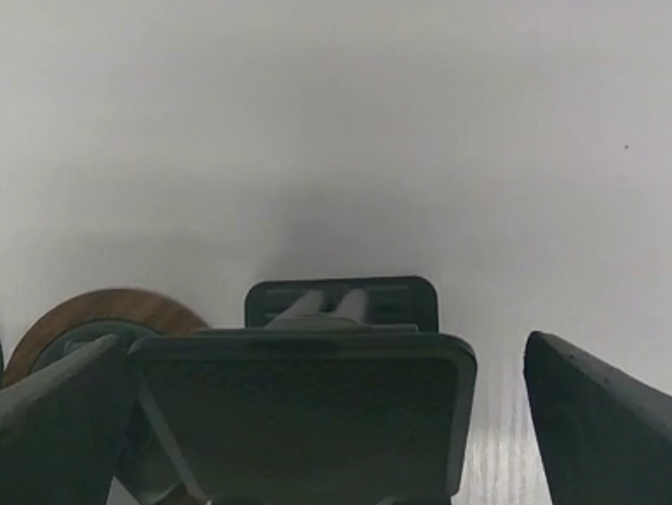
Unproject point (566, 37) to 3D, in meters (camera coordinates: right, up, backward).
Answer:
(0.085, 0.079, -0.252)

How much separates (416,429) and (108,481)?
0.208 ft

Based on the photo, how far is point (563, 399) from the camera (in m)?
0.125

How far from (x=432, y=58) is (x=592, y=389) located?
0.570 ft

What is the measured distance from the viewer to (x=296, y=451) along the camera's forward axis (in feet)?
0.488

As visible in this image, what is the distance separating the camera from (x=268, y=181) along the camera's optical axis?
25.8cm

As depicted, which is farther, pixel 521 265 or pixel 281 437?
pixel 521 265

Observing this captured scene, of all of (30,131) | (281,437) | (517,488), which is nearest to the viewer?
(281,437)

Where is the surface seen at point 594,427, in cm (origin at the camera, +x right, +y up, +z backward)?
(4.2, -2.9, -11.0)

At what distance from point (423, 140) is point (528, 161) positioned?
3.9 cm

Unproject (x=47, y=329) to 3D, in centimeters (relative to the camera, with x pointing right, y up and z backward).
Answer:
(-11.0, -3.0, -25.7)

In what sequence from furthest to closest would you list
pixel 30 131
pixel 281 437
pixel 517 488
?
pixel 30 131 > pixel 517 488 > pixel 281 437

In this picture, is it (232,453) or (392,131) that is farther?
(392,131)

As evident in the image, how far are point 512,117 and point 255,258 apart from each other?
0.357 ft

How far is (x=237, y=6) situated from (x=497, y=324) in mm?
156

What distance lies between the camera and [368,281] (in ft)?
0.822

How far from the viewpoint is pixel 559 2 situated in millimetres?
254

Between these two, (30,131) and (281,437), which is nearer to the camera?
(281,437)

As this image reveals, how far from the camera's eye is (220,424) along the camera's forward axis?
14.1 centimetres

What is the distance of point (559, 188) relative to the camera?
24.8 cm

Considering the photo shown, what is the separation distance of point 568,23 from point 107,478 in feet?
0.722

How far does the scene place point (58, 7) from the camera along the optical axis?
0.271m

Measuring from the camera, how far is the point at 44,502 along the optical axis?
10.4 cm
